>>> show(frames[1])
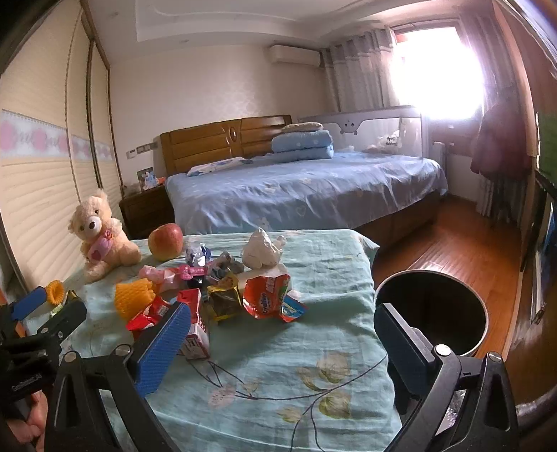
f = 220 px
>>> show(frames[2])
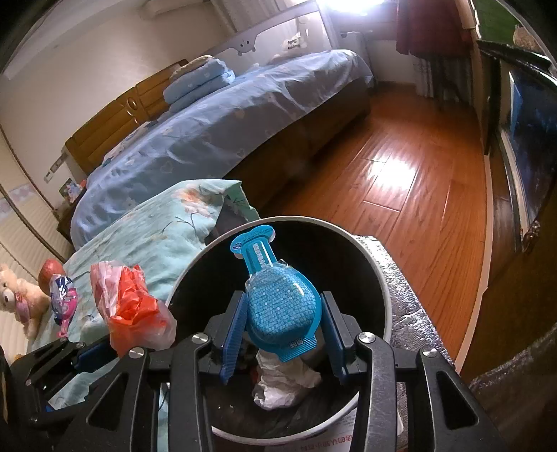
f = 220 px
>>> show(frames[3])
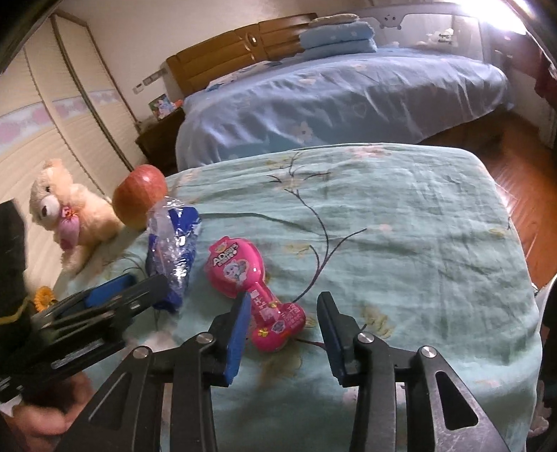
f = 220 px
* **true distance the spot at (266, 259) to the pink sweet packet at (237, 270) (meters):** 0.028
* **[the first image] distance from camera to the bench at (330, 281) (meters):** 0.330
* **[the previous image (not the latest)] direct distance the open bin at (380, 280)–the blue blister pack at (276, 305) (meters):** 0.079
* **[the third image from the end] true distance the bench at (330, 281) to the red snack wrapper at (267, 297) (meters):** 0.120
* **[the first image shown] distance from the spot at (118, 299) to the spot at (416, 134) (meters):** 2.067
